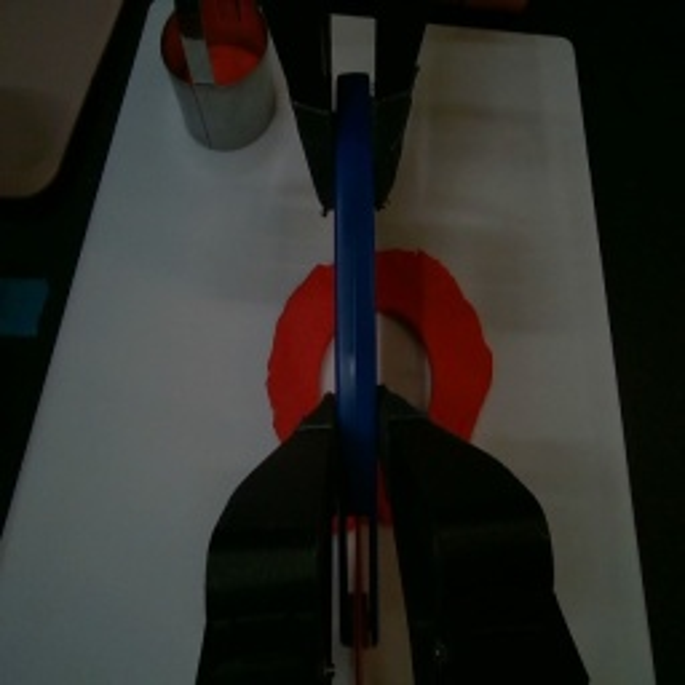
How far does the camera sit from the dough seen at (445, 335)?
approx. 199mm
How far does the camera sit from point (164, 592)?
approx. 173mm
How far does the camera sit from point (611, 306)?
approx. 211mm
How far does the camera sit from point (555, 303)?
approx. 210mm
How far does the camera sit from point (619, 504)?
approx. 184mm
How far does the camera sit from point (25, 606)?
approx. 172mm
